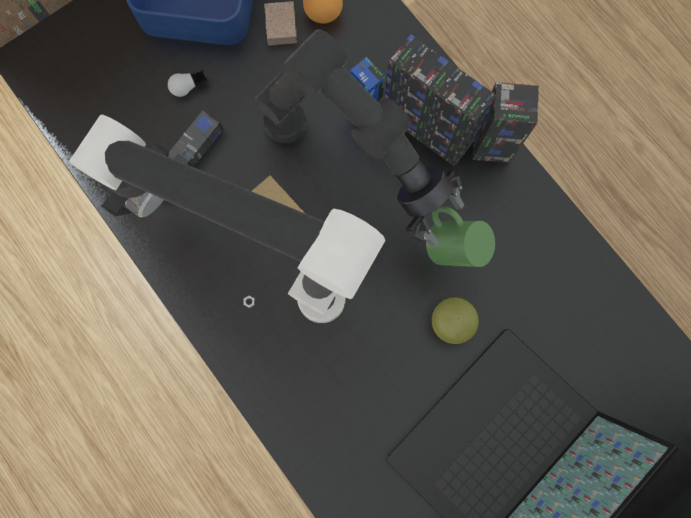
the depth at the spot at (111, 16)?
4.5 feet.
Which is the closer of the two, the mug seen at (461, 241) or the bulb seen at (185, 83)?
The mug.
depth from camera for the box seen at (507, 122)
3.7 feet.
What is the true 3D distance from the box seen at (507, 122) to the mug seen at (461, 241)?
0.7 feet.
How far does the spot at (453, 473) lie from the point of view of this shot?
3.9 feet.
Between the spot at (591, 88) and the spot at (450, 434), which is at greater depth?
The spot at (591, 88).
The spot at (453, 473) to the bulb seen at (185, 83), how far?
2.9 feet.
